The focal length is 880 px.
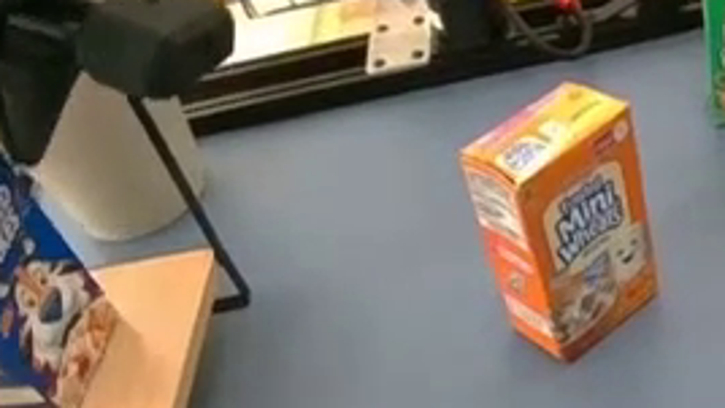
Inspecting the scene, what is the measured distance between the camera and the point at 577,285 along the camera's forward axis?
0.416 metres

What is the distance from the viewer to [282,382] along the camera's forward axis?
0.493 meters

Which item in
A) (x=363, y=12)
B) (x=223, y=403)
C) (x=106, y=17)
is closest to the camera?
(x=106, y=17)

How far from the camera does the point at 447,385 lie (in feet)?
1.488

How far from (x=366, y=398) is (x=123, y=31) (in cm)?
21.5

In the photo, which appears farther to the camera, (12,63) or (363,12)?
(363,12)

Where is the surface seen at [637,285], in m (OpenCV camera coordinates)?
(0.143, 0.041, 0.440)

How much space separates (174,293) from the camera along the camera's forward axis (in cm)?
51.3

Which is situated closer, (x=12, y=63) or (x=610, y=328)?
(x=12, y=63)

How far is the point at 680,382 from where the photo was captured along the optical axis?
0.407 metres

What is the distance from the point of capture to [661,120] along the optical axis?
0.566 metres

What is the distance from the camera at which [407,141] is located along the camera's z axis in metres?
0.632

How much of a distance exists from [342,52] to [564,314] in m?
0.367

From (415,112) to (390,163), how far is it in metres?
0.060

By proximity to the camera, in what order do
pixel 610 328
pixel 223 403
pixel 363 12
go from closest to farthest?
pixel 610 328 < pixel 223 403 < pixel 363 12

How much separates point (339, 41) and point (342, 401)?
355 millimetres

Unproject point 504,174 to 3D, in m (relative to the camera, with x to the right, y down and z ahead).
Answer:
(0.062, -0.013, 0.381)

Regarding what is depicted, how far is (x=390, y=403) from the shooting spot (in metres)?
0.457

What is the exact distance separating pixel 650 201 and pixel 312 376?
0.223 metres

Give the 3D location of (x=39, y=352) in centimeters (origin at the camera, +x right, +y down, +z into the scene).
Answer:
(-15.3, 7.3, 45.1)

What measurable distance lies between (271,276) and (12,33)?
0.223 meters

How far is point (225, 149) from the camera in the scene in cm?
69.4
